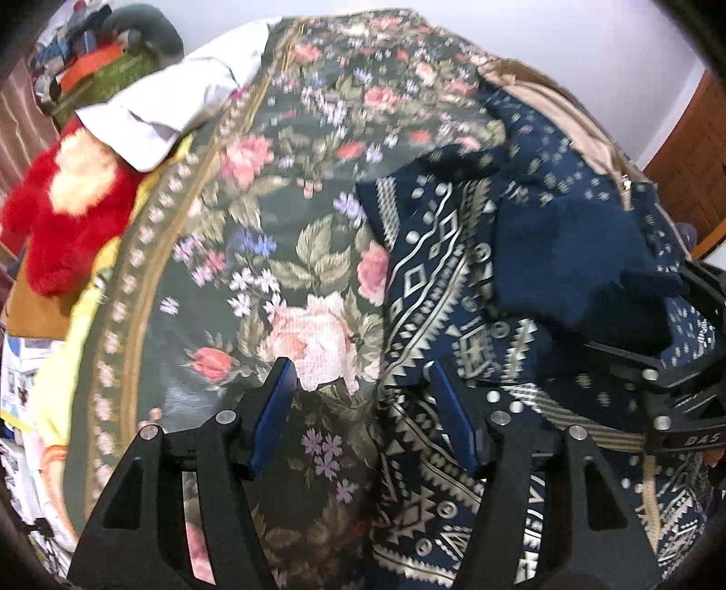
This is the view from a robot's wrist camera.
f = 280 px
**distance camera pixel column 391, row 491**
Roughly 12.2 centimeters from the viewpoint.

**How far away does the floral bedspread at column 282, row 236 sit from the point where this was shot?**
Somewhere near 17.3 centimeters.

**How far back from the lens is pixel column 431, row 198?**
Roughly 19.9 centimeters.

